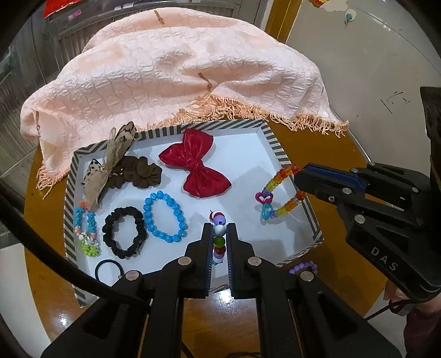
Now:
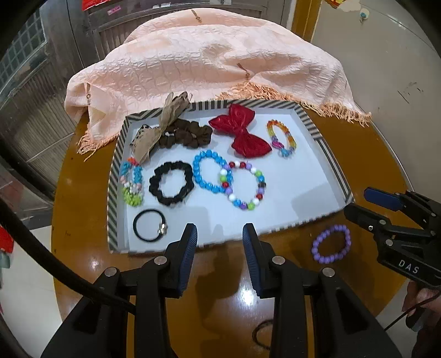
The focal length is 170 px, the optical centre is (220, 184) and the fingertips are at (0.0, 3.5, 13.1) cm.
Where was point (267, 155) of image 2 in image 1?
[225, 191]
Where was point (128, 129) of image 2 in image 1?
[78, 166]
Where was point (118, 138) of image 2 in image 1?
[68, 179]
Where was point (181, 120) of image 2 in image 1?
[128, 156]
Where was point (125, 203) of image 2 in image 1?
[84, 252]
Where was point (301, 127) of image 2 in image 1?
[268, 150]
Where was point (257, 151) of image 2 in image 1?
[214, 189]
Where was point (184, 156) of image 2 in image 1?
[135, 197]
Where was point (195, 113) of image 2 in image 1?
[146, 142]
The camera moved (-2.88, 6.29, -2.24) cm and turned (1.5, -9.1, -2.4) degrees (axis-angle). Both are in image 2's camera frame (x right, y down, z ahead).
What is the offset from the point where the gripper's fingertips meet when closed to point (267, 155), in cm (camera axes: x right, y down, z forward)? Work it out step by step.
Same point in image 1: (225, 191)
Lens distortion: small
Without the rotation = (225, 191) rotated by (-1.5, 9.1, 2.4) degrees = (252, 196)
Disparity in y = 196 − 155 = 41 px
Pixels from centre = 196 − 184 = 12 px
Depth = (focal length × move down − pixels from centre × move ahead) / disparity = (170 × 6.29 − 12 × (-2.24)) / 41 = (1069.3 − (-26.88)) / 41 = 1096.18 / 41 = 26.7 cm
Right of the camera ≈ 7.6 cm
Down from the camera ≈ -4.9 cm
Offset = (right, down, depth) − fingertips = (7.6, -4.9, 26.7) − (0.0, 3.5, 13.1) = (7.6, -8.4, 13.6) cm
Would closing now pinch that exact spot? no
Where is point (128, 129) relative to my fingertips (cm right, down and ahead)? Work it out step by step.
Same point in image 1: (78, 166)
Lens distortion: too large to triangulate
Depth by eye ≈ 24.8 cm
Right of the camera ≈ -15.8 cm
Down from the camera ≈ -9.4 cm
Offset = (right, down, depth) − fingertips = (-15.8, -9.4, 24.8) − (0.0, 3.5, 13.1) = (-15.8, -12.9, 11.7) cm
Would closing now pinch that exact spot? no
